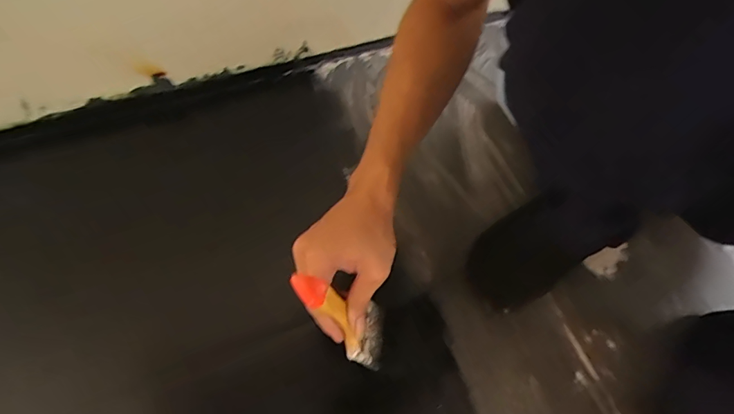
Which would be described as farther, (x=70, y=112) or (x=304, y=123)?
(x=304, y=123)

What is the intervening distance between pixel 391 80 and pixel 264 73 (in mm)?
296

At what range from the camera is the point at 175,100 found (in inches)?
24.42

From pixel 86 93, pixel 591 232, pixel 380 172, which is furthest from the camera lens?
pixel 86 93

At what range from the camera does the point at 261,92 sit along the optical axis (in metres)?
0.655

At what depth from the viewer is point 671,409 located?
1.330 feet

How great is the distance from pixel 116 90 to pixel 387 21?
390 mm

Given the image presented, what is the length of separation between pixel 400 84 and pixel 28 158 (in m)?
0.551

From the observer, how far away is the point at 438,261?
1.684ft

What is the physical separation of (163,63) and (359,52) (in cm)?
28.7

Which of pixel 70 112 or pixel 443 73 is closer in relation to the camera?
pixel 443 73

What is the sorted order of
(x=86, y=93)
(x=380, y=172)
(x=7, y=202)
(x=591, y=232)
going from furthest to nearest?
(x=7, y=202)
(x=86, y=93)
(x=591, y=232)
(x=380, y=172)

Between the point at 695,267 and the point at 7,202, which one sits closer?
the point at 695,267

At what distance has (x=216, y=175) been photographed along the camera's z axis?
74.3 centimetres

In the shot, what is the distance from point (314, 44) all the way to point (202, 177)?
30.3 centimetres

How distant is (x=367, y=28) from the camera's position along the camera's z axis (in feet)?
1.978

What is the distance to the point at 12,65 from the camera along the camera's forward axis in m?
0.465

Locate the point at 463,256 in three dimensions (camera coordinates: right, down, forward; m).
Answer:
(0.119, 0.061, 0.513)

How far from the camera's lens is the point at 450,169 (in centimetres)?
59.0

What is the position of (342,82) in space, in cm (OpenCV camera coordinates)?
(-3.9, -19.4, 65.4)

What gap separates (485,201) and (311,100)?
13.15 inches

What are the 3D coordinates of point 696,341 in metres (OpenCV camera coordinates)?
(0.343, 0.140, 0.433)

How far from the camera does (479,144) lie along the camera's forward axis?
0.608 m
